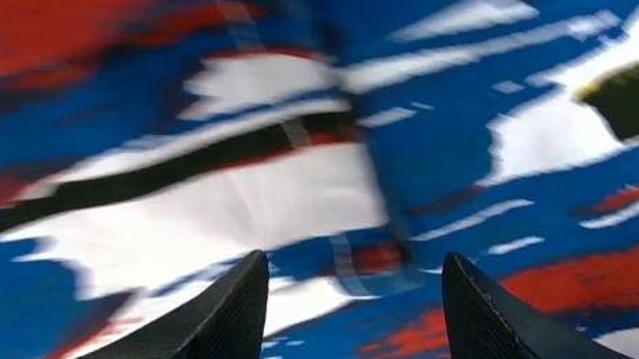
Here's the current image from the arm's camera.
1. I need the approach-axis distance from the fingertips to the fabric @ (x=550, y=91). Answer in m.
about 0.027 meters
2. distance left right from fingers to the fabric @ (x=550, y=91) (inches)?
2.0 inches to the right
